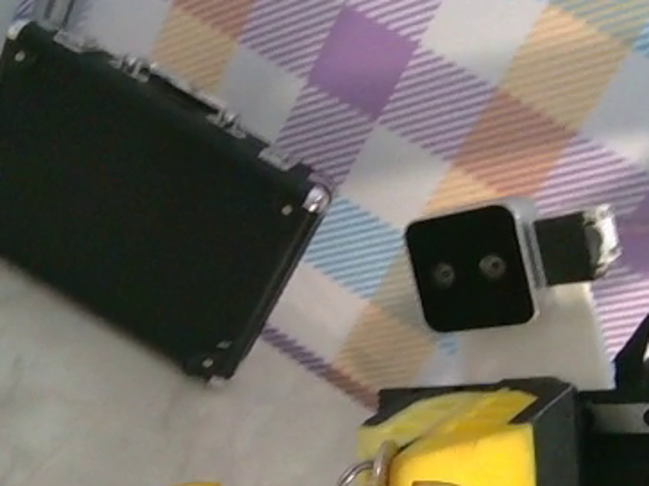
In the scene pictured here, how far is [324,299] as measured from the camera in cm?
79.3

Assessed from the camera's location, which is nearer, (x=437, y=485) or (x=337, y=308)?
(x=437, y=485)

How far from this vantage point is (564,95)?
2.225ft

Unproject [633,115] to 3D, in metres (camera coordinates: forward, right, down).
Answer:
(0.664, 0.290, -0.120)

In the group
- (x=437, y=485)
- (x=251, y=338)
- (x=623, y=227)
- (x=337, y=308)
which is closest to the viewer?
(x=437, y=485)

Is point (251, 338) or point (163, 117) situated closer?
point (163, 117)

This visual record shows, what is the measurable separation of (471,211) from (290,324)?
0.595m

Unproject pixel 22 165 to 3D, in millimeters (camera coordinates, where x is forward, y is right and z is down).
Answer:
(594, -258, -66)

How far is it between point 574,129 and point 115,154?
42.8 cm

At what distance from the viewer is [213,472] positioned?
1.776ft

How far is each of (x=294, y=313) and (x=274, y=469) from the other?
252 mm

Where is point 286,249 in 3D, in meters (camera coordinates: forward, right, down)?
(0.567, -0.031, 0.005)

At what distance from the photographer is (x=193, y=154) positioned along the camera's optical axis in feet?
1.830

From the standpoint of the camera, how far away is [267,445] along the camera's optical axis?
60.0 cm

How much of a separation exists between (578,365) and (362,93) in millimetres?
536

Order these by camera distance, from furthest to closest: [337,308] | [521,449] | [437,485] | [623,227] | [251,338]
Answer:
[337,308] → [623,227] → [251,338] → [521,449] → [437,485]

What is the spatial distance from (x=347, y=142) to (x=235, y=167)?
0.723 feet

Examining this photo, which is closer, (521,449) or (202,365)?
(521,449)

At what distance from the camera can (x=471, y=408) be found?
194 mm

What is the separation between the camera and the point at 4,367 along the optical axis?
53.1 cm

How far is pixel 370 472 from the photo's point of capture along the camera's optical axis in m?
0.163

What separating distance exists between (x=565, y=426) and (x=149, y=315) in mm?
477

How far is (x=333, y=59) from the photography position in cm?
73.3
